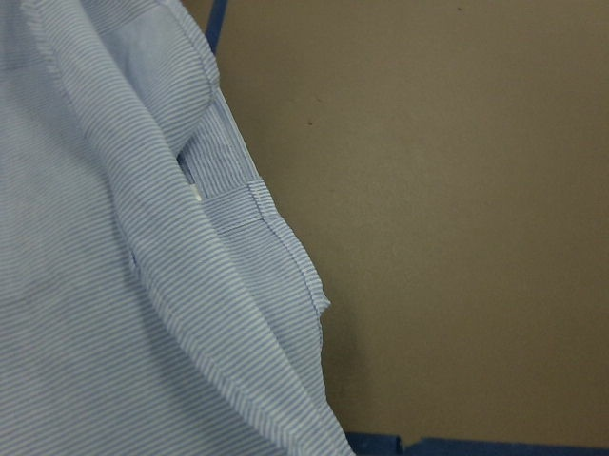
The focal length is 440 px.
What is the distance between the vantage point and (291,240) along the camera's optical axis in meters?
0.24

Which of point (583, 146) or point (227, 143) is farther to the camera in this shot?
point (583, 146)

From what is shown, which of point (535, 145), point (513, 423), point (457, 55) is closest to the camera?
point (513, 423)

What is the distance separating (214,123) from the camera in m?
0.27

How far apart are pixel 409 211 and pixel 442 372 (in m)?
0.10

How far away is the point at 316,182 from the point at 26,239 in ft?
0.52

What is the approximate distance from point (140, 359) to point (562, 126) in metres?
0.31

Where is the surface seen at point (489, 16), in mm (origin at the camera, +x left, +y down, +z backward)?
(-148, -169, -354)

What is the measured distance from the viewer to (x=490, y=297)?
9.91 inches

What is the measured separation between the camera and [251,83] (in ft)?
0.97

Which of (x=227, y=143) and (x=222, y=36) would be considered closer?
(x=227, y=143)

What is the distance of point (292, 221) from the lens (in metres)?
0.26

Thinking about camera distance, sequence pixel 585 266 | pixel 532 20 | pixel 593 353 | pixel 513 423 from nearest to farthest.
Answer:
pixel 513 423, pixel 593 353, pixel 585 266, pixel 532 20

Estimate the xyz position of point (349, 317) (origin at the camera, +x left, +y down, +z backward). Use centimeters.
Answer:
(-2.4, 4.9, -23.7)

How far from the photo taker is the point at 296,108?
0.956ft

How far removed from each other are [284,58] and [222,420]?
0.770ft

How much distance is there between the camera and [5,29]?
28.8 cm

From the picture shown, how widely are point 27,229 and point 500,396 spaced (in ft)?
0.85

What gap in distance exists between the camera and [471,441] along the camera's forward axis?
0.715ft

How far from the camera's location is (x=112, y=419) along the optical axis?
195 millimetres

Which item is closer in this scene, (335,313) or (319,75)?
(335,313)

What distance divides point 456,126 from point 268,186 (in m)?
0.14

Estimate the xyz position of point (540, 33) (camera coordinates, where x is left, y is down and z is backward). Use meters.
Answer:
(-0.188, -0.155, -0.353)
